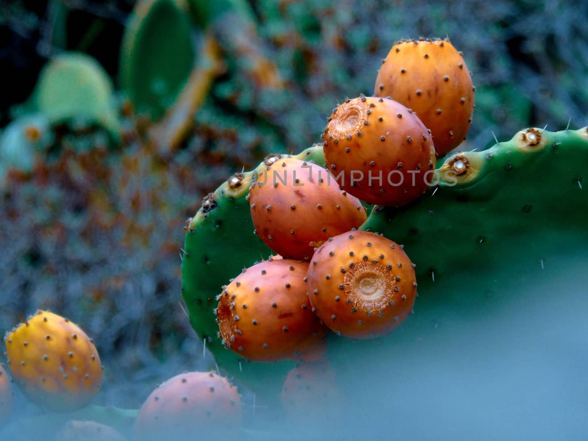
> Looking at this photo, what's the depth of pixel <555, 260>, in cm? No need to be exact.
Roughly 59 centimeters.
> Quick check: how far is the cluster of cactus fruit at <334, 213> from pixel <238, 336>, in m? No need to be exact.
Roughly 0.08 meters.
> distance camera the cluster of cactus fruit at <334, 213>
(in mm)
Roughly 591 millimeters.
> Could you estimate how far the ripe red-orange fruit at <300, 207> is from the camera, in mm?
Roughly 582 millimeters.
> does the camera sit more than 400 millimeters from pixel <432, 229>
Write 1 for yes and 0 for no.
1
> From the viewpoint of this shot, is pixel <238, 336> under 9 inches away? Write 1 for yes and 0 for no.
0
